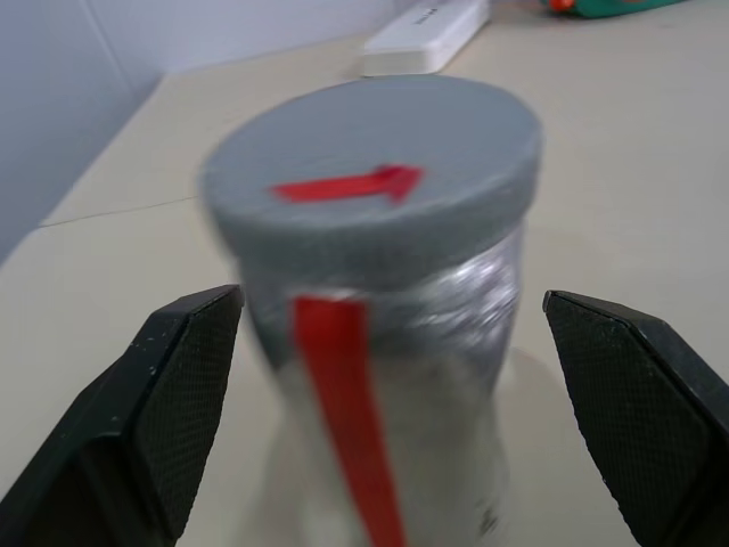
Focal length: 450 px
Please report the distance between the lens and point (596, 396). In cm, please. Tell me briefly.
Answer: 8cm.
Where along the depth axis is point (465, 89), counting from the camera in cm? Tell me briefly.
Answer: It's 8cm away.
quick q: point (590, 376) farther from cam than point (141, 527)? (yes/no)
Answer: yes
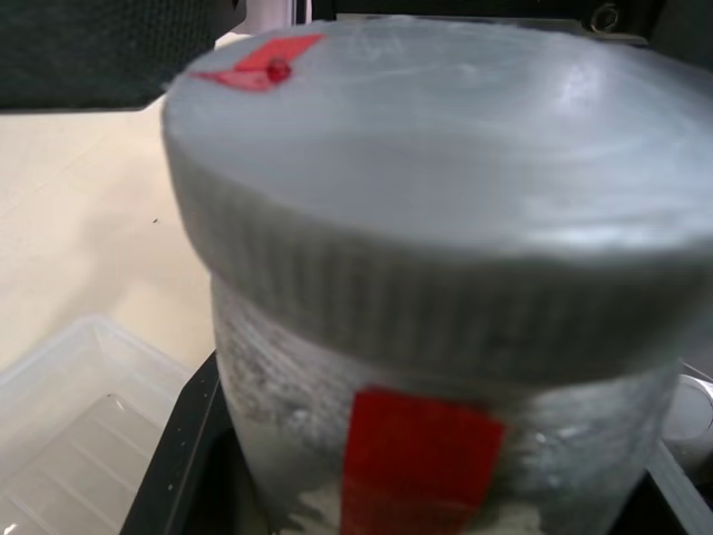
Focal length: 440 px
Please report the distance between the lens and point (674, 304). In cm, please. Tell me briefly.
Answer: 6cm.
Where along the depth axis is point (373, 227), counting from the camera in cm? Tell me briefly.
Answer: It's 5cm away.
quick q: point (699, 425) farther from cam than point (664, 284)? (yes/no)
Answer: yes
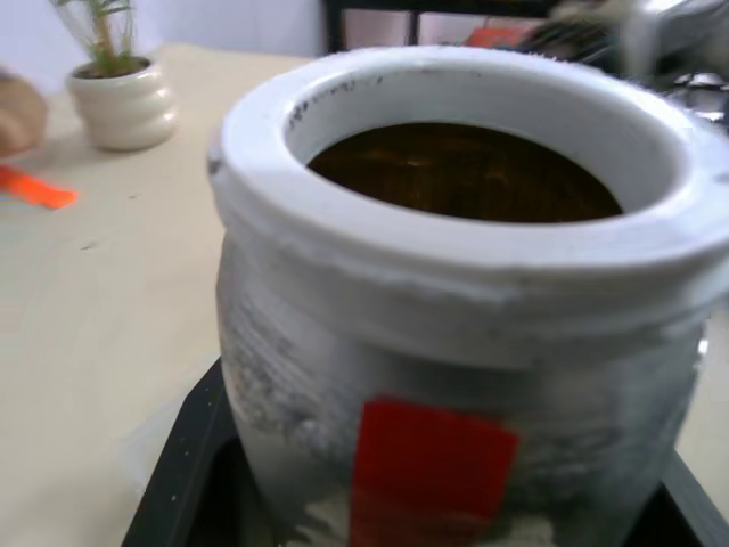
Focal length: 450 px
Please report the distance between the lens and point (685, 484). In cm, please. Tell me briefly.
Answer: 7cm.
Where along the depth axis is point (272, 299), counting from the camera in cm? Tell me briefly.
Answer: It's 6cm away.
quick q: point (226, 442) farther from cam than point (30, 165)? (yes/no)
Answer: no
